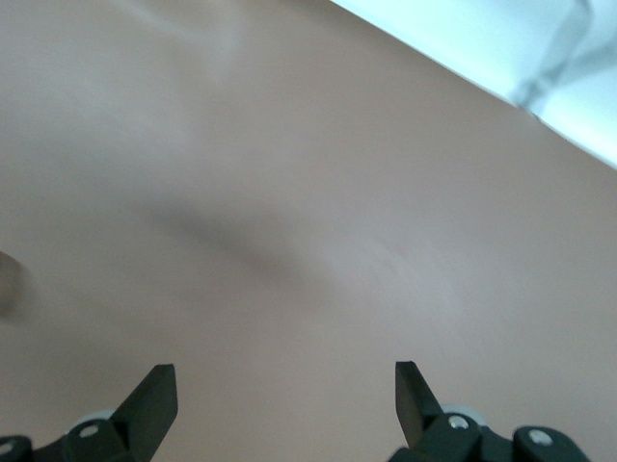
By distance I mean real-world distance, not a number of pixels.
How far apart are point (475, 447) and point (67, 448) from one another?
0.107 metres

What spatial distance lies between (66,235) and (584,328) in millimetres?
598

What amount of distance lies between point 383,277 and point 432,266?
5.7cm

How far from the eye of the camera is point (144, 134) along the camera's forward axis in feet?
1.388

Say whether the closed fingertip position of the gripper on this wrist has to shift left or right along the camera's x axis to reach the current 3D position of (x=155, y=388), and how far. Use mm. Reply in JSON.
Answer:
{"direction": "left", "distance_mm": 44}

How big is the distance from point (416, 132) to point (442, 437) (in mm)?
377

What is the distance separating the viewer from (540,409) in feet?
1.368

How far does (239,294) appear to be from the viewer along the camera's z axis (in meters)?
0.420

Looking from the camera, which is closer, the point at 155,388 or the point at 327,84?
the point at 155,388

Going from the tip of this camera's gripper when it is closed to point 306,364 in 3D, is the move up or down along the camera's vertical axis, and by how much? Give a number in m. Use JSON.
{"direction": "down", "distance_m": 0.088}

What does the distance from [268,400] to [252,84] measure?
36.0cm

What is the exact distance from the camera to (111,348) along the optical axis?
418mm

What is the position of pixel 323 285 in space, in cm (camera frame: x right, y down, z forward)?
(1.4, 5.9, 42.0)

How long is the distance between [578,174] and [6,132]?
65.8 centimetres

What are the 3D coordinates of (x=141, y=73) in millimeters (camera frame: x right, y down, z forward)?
(-194, -182, 424)

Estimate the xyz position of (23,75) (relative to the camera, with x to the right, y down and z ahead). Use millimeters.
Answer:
(-330, -181, 425)

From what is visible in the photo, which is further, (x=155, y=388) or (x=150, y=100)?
(x=150, y=100)

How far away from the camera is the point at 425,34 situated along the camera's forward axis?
427 millimetres

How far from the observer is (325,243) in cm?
42.1

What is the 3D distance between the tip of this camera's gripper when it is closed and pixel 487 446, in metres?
0.087

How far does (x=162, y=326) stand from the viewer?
41.9 centimetres

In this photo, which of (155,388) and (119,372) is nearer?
(155,388)

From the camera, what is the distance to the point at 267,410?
16.42 inches

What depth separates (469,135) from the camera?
425 mm

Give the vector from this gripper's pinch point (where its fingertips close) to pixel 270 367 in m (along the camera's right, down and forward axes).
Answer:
(-0.035, 0.092, 0.254)
